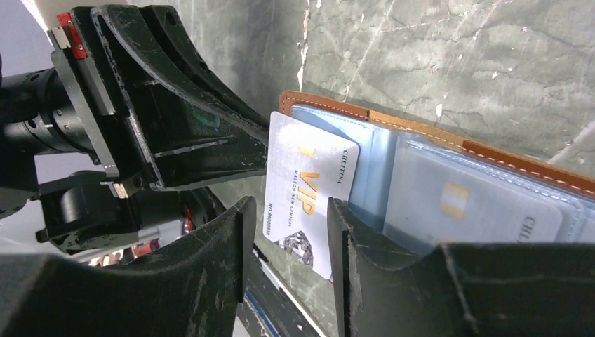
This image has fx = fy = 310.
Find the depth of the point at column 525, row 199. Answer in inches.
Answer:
3.4 inches
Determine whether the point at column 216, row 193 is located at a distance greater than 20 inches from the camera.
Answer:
No
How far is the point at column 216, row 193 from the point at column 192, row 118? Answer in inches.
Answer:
6.9 inches
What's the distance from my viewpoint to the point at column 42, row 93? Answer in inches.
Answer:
7.0 inches
